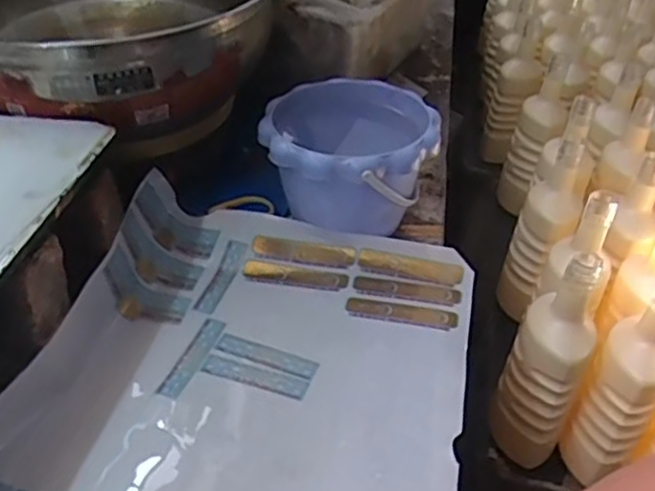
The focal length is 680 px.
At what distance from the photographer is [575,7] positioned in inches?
62.18

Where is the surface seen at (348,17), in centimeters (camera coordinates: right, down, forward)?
(2.2, -24.1, 71.6)

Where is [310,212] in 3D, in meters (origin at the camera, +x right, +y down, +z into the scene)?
(-0.016, -0.030, 0.608)

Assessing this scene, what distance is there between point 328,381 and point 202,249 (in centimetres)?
18.4

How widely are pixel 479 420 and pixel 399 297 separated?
0.512 metres

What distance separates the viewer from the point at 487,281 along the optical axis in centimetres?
124.2

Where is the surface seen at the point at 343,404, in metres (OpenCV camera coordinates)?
(0.012, 0.117, 0.499)

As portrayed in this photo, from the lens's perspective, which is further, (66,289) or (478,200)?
(478,200)

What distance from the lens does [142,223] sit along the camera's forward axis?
0.595 metres

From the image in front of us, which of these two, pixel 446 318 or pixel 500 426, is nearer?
pixel 446 318

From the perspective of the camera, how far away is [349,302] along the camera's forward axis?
1.894 feet

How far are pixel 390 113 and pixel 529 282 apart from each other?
374 millimetres

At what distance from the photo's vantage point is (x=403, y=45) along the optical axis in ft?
3.044

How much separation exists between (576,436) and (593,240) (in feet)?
0.695

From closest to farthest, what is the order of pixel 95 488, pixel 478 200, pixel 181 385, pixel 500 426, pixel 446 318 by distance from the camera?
pixel 95 488 → pixel 181 385 → pixel 446 318 → pixel 500 426 → pixel 478 200

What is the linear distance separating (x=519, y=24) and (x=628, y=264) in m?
0.846

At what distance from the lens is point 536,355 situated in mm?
667

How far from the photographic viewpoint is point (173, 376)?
1.697ft

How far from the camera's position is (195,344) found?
0.542 metres

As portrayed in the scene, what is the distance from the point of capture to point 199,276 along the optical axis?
1.963ft

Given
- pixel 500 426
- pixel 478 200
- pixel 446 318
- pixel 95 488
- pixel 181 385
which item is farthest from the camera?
pixel 478 200

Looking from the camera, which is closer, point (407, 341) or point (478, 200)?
point (407, 341)

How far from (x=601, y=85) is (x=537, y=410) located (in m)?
0.867
